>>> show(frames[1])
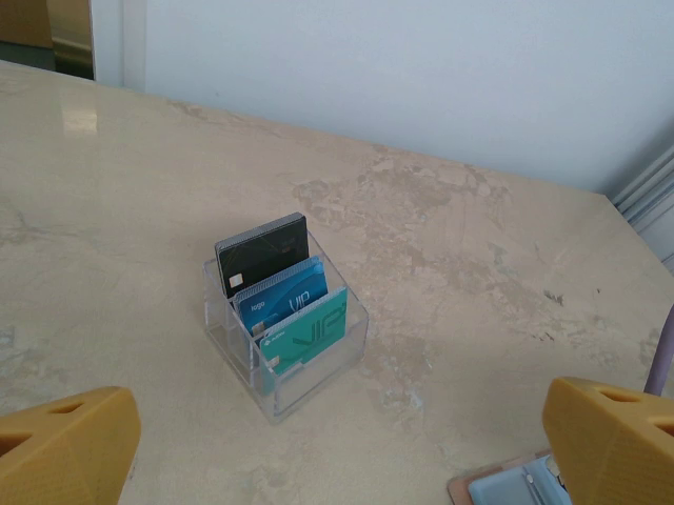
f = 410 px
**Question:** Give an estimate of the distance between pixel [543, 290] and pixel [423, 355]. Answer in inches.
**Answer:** ~9 inches

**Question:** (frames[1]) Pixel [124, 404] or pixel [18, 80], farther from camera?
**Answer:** pixel [18, 80]

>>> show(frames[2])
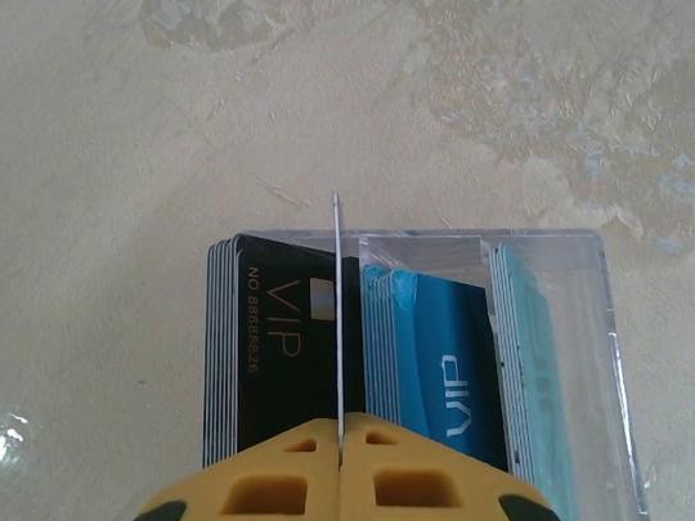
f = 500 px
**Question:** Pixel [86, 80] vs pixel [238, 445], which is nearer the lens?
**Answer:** pixel [238, 445]

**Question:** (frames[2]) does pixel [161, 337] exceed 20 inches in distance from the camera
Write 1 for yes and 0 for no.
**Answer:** 0

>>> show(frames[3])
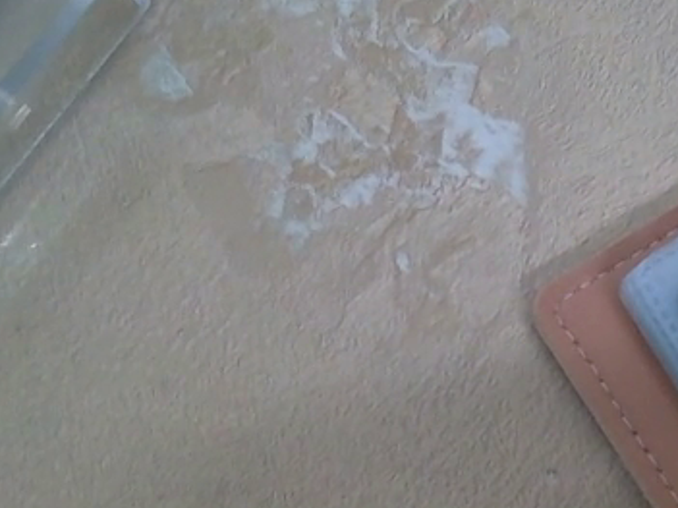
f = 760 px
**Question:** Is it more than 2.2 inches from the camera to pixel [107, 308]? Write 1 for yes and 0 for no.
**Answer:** 1

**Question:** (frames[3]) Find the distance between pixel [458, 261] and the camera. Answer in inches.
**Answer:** ~5 inches

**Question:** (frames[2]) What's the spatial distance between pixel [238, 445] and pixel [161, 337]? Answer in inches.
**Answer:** ~4 inches

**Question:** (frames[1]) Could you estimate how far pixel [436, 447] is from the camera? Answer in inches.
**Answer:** ~13 inches

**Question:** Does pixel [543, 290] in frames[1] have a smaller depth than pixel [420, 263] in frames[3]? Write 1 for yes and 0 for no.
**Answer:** 0

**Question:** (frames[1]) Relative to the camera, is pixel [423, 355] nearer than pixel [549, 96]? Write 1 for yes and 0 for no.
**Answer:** 1

